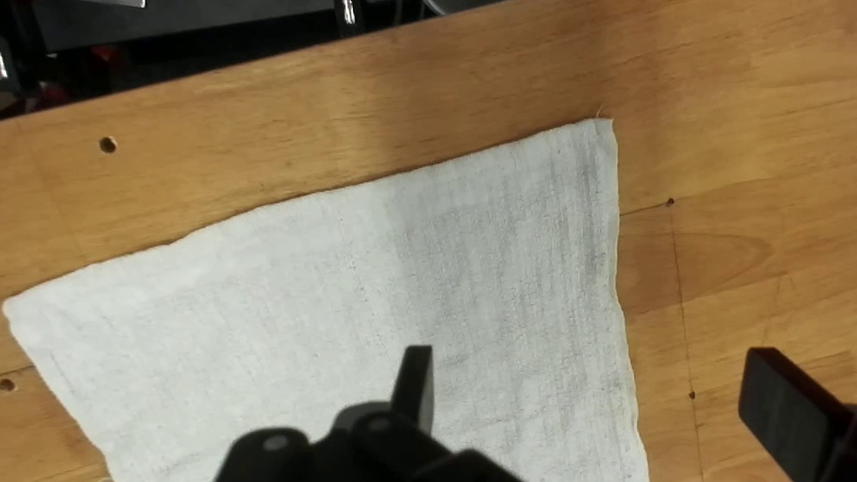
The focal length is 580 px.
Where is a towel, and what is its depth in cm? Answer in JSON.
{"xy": [369, 292], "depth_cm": 37.7}
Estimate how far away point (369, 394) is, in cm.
40.2
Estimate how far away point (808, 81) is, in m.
0.37
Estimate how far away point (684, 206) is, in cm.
38.4
